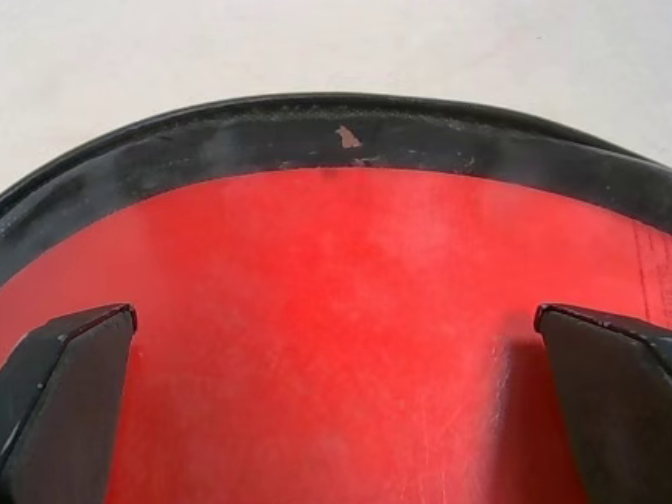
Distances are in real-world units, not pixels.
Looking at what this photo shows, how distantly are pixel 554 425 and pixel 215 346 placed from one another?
58 mm

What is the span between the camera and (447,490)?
0.311 ft

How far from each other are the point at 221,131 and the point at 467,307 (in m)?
0.07

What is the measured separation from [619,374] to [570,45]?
129mm

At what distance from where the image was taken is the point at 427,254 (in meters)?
0.12

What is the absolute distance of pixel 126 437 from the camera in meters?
0.10

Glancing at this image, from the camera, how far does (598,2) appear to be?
19.4 centimetres

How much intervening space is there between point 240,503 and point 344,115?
0.09 metres

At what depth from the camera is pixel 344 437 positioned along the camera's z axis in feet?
0.32

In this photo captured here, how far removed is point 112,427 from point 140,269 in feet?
0.12

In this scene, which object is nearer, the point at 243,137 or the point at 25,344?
the point at 25,344

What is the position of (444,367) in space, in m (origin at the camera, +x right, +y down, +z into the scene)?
(0.018, 0.020, 0.106)

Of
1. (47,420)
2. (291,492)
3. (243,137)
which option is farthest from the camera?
(243,137)

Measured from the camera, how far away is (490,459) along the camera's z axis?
0.10 meters

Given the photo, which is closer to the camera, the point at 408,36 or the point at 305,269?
the point at 305,269

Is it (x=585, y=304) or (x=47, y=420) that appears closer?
(x=47, y=420)

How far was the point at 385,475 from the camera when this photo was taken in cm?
9.5

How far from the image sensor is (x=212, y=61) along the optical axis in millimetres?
174

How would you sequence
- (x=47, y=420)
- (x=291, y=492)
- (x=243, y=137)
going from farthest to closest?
(x=243, y=137)
(x=291, y=492)
(x=47, y=420)

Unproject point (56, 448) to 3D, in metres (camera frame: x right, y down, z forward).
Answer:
(-0.031, 0.022, 0.065)

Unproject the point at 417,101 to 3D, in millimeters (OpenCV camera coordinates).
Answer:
(18, -33, 140)

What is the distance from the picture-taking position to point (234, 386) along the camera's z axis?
0.10 m

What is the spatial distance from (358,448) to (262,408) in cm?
1.7
